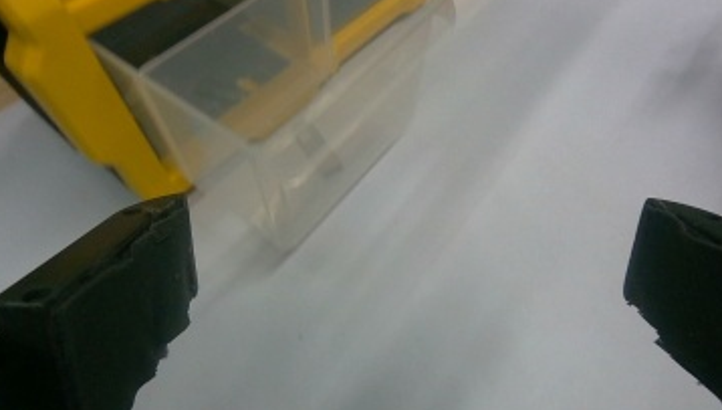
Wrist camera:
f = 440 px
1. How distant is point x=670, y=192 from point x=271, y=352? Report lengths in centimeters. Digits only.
24.3
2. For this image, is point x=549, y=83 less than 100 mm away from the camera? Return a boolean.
False
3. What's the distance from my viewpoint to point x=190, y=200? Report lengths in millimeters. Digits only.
256
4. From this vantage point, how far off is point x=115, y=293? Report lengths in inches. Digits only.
2.5
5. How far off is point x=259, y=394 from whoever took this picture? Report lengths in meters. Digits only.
0.198
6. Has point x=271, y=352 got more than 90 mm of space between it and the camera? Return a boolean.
True
